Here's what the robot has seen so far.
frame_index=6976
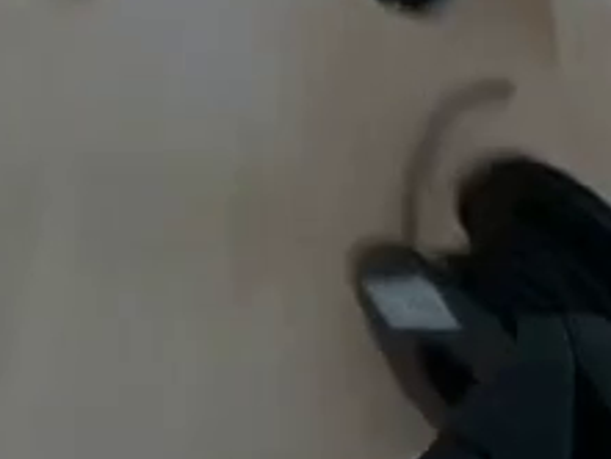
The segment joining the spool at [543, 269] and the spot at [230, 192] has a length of 82 mm.
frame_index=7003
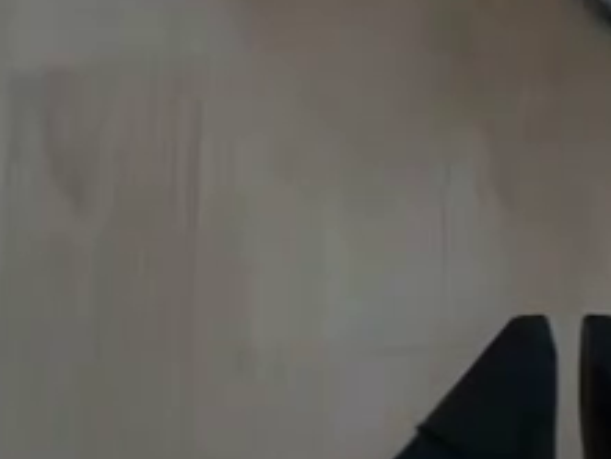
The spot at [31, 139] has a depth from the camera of 175 mm.
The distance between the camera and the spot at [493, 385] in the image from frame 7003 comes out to 82 mm.
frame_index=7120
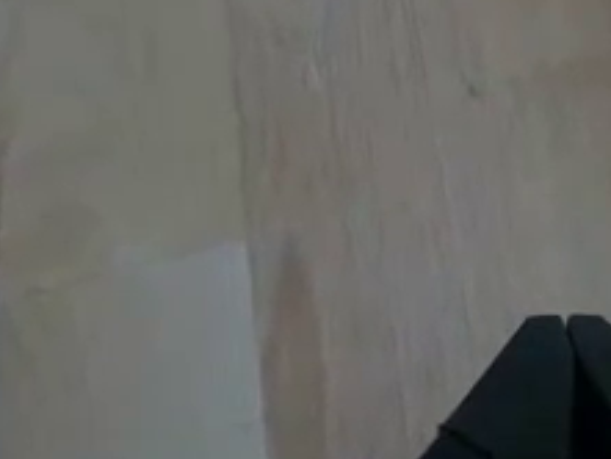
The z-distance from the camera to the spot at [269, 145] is 155 mm.
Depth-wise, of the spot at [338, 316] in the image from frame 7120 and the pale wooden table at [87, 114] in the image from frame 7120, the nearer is the spot at [338, 316] in the image from frame 7120.
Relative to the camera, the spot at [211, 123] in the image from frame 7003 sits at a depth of 169 mm.
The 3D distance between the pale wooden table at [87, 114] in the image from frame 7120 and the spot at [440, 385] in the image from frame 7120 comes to 83 mm.
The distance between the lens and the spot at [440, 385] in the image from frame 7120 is 128 mm.
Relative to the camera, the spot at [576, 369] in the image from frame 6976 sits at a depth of 85 mm.
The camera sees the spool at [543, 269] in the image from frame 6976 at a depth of 197 mm.
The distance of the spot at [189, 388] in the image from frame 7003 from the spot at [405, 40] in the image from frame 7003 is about 73 mm.
